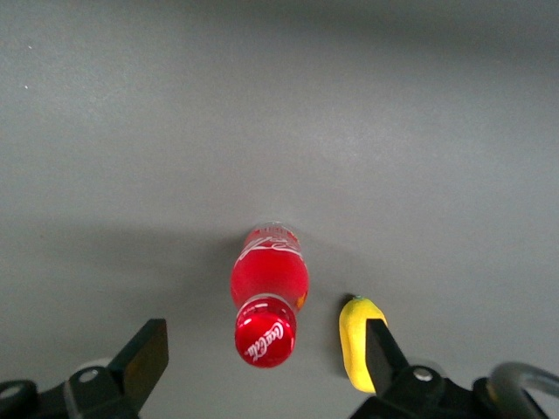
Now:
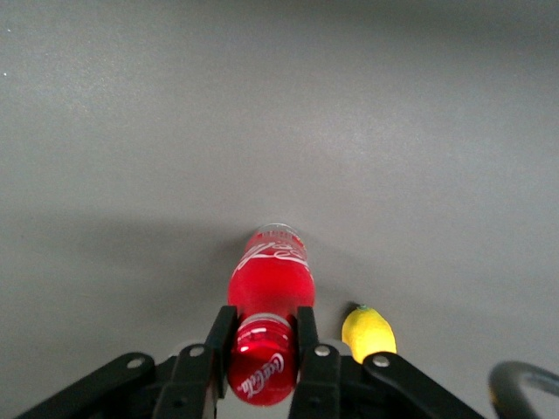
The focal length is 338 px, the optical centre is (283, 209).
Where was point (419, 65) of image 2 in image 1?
[406, 73]
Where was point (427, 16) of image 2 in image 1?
[413, 28]
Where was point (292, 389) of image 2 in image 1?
[290, 354]
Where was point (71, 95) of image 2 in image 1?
[86, 105]
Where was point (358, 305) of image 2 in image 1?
[354, 296]
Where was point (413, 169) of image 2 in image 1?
[402, 169]
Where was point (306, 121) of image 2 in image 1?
[303, 126]
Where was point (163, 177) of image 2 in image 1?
[172, 180]
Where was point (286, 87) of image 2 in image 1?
[284, 95]
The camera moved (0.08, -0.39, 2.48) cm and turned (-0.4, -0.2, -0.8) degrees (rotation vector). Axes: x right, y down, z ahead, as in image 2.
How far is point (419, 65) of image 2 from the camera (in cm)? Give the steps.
Same point in image 1: (406, 73)
Lens distortion: small
Without the rotation = (406, 73) rotated by (0.4, 0.2, 0.8) degrees = (410, 72)
Disparity in x = 410 - 419 = -9 px, too small to triangulate
Depth ≈ 29.3 cm
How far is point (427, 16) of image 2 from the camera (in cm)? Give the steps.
Same point in image 1: (413, 28)
Lens distortion: small
Without the rotation = (413, 28) rotated by (0.4, 0.2, 0.8) degrees = (417, 27)
Disparity in y = 27 - 16 = 11 px
Pixels from centre = 27 - 209 = -182 px
Depth = (focal length · move down - pixels from centre · move ahead) / disparity = (338 · (-0.39) - (-182) · 2.48) / 11 = (-131.82 - (-451.36)) / 11 = 319.54 / 11 = 29.0 cm
